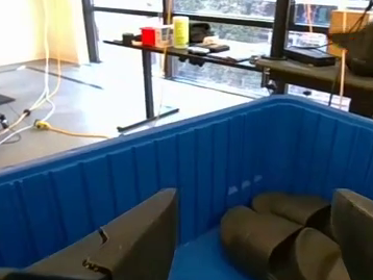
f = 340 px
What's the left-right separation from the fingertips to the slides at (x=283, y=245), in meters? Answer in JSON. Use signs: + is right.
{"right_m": 0.073}
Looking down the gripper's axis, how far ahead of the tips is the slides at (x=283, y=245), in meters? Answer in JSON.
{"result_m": 0.272}
